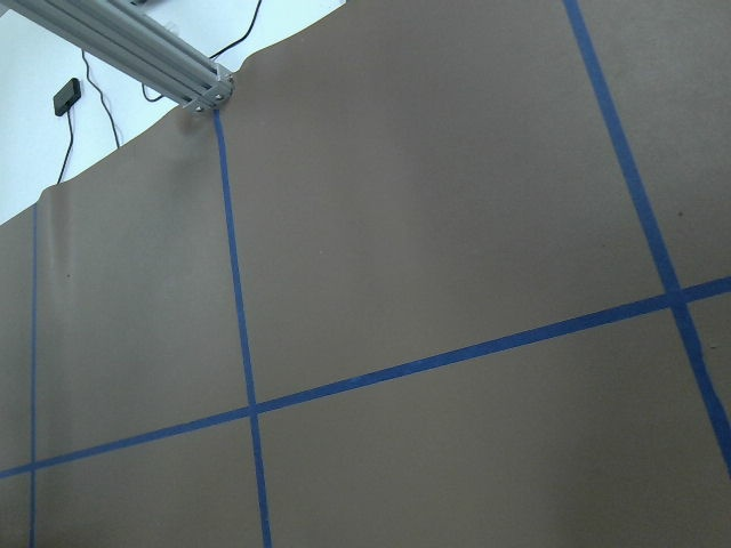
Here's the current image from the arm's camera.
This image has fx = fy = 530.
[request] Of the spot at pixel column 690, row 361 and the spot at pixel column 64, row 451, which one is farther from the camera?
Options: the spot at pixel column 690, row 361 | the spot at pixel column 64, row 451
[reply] the spot at pixel column 64, row 451
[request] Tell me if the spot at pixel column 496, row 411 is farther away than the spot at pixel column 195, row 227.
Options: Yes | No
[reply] No
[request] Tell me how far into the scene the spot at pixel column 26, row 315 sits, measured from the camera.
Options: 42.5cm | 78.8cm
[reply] 78.8cm
